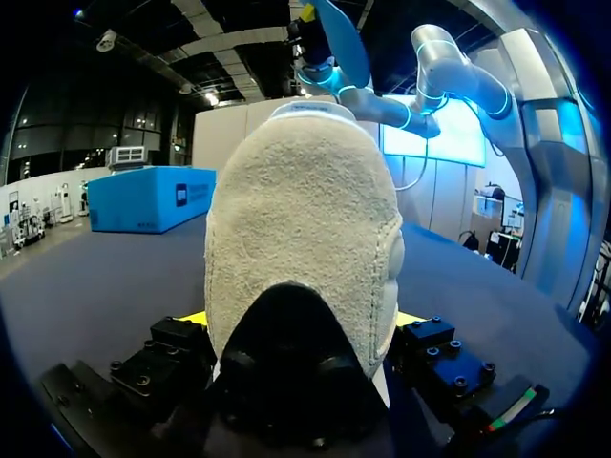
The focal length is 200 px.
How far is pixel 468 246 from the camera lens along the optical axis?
187.8 cm

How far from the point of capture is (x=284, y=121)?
6.2cm

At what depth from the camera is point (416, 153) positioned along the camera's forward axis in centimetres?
156.7

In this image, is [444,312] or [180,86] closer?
[444,312]

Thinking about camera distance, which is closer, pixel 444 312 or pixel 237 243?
pixel 237 243

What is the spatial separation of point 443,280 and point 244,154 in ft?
0.841

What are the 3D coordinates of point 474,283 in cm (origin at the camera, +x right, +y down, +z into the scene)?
(21.9, 6.5, 18.5)

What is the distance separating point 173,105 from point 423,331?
23.770 feet

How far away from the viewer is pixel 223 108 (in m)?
2.137

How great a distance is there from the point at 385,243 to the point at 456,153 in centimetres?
200.3

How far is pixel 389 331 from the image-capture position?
0.204 feet

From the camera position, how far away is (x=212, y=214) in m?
0.066

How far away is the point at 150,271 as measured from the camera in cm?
19.5

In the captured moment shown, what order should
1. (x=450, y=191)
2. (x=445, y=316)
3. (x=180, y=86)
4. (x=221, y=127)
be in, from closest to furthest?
(x=445, y=316) < (x=450, y=191) < (x=221, y=127) < (x=180, y=86)

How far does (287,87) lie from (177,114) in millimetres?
3454

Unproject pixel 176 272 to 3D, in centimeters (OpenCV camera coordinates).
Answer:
(-15.2, 4.6, 20.4)

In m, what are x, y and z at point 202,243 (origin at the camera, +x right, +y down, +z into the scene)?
(-0.170, 0.017, 0.311)

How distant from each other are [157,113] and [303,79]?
647.0cm

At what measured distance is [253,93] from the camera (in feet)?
15.385

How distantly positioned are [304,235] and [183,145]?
6.725 metres

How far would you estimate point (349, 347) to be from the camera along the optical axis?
0.049 meters

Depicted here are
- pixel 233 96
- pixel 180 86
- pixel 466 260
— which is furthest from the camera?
pixel 233 96
